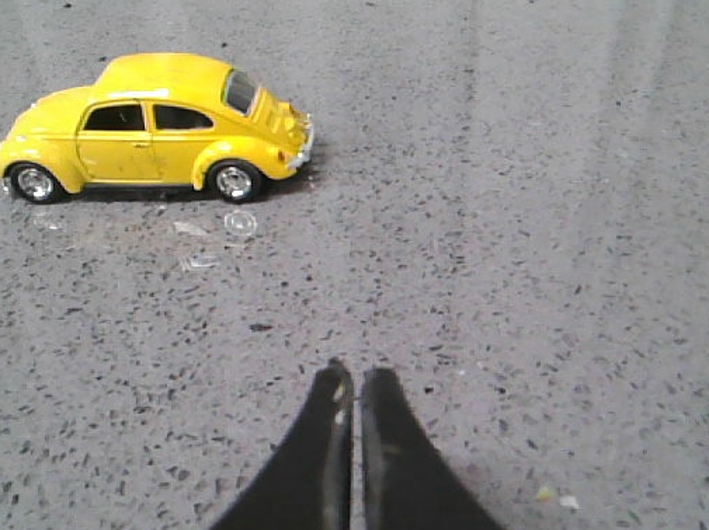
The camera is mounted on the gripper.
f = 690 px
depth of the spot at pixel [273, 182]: 0.248 m
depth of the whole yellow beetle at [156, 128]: 0.226 m
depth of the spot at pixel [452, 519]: 0.074 m
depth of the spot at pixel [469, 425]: 0.165 m
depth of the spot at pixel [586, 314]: 0.191 m
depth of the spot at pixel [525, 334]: 0.186 m
